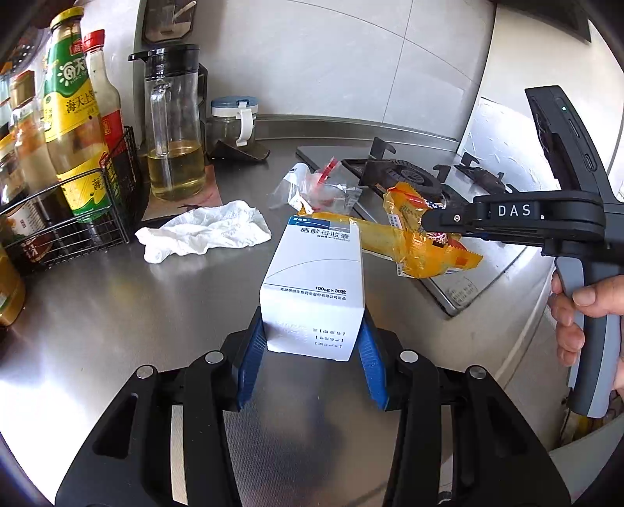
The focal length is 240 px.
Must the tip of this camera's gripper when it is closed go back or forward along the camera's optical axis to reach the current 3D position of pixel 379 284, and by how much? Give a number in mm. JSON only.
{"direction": "forward", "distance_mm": 100}

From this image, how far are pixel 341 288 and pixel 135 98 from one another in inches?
14.87

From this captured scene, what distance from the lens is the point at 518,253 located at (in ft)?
1.047

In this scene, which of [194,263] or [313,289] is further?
[194,263]

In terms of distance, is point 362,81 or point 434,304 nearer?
point 434,304

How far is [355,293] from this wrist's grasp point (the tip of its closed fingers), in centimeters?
3.9

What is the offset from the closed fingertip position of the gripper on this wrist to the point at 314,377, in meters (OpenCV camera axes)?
(0.002, 0.055, 0.025)

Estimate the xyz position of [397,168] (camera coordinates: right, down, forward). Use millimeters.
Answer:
(155, -149, 396)

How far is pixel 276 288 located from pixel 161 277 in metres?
0.156

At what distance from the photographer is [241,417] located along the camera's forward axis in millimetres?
124

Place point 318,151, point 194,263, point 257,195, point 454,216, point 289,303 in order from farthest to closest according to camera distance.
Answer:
point 318,151, point 257,195, point 194,263, point 454,216, point 289,303

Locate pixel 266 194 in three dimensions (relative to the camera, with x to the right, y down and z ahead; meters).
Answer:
(-0.062, -0.077, 0.316)

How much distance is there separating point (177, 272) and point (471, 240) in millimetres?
384

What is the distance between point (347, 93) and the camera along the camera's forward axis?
1.632 feet

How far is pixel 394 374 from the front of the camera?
0.222 feet

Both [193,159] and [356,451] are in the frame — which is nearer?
[356,451]

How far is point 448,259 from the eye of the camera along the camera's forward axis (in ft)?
0.538

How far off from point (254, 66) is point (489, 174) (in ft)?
2.262

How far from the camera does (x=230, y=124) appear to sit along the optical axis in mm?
339

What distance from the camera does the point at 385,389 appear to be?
6.2 centimetres

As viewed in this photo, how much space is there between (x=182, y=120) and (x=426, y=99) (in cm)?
72.8

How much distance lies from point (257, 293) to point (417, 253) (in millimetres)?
135

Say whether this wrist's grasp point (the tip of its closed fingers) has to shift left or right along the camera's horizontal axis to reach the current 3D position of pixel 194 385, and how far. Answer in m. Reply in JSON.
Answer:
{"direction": "left", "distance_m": 0.035}

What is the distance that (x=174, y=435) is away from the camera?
0.335ft

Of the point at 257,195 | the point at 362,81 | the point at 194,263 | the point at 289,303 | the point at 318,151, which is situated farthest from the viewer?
the point at 362,81

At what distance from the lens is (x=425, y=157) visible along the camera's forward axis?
0.587 meters

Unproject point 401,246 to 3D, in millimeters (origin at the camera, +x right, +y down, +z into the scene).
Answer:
(69, -4, 176)
